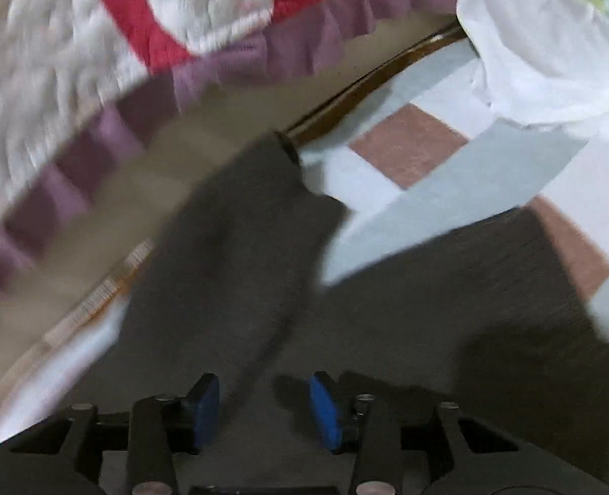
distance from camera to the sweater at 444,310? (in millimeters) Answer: I'd estimate 202 mm.
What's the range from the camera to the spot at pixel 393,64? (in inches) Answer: Depth: 12.7 in.
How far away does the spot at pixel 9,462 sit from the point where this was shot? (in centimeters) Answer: Its depth is about 4.7 cm.
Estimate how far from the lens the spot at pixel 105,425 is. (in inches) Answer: 3.0 in, roughly.
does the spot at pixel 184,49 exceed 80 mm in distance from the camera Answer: Yes
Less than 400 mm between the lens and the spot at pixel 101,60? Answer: Yes
